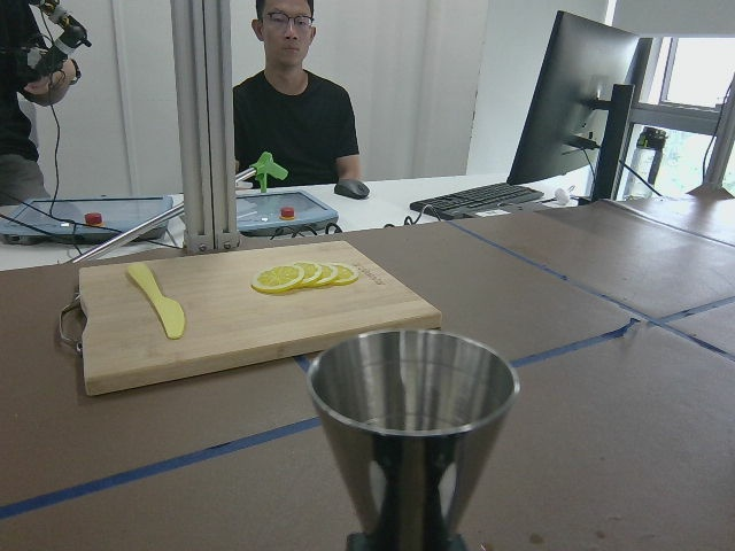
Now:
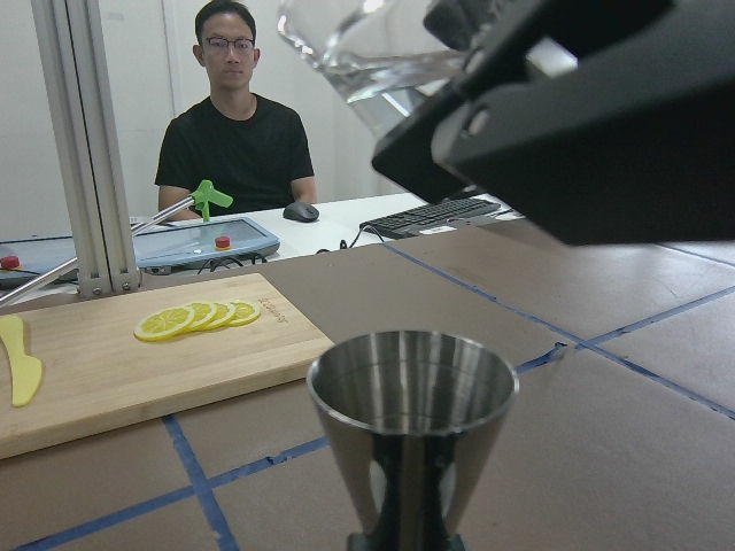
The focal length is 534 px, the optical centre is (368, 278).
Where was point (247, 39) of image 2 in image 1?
[306, 16]
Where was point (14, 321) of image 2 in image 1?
[143, 268]
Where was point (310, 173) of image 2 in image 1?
[355, 151]
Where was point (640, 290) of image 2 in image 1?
[699, 279]
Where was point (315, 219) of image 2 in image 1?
[365, 196]
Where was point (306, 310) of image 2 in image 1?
[393, 276]
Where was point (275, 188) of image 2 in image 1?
[321, 164]
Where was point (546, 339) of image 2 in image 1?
[618, 315]
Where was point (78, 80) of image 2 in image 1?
[206, 52]
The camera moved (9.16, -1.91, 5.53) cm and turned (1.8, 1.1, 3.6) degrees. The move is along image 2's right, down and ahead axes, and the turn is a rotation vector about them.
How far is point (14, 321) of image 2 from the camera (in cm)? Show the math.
In image 1: (143, 268)
Lens distortion: small
With the camera's turn undone = (143, 268) rotated by (-1.8, -1.1, -3.6) degrees = (131, 299)
Parallax in x = 131 - 14 = 117 px
Pixels from centre = 131 - 368 = -237 px
Depth = (focal length · move right - pixels from centre · move ahead) / parallax = (534 · 9.16 - (-237) · 5.53) / 117 = (4891.44 - (-1310.61)) / 117 = 6202.05 / 117 = 53.0 cm
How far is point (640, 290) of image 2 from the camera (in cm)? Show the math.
In image 1: (699, 279)
Lens distortion: small
With the camera's turn undone = (699, 279) rotated by (-1.8, -1.1, -3.6) degrees = (685, 275)
Parallax in x = 685 - 640 = 45 px
Pixels from centre = 685 - 368 = 317 px
Depth = (focal length · move right - pixels from centre · move ahead) / parallax = (534 · 9.16 - 317 · 5.53) / 45 = (4891.44 - 1753.01) / 45 = 3138.43 / 45 = 69.7 cm
